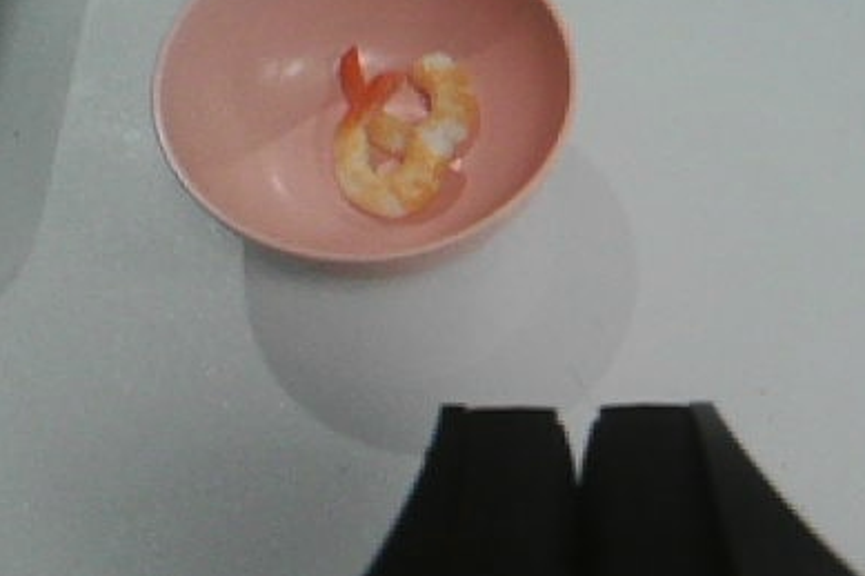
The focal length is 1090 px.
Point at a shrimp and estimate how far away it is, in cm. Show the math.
Position in the image: (399, 185)
Opposite edges: (337, 131), (470, 138)
Apparent span = √((470 − 337)² + (138 − 131)²) = 133 px
Physical span ≈ 4.8 cm
Depth = focal length × physical span ÷ apparent span = 1090 × 4.8 ÷ 133 = 39.3 cm
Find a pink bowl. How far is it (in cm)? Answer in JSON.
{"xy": [250, 105], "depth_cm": 38.6}
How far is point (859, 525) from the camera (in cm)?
35.4
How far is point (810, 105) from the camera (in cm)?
43.0
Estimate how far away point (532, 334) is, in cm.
37.8
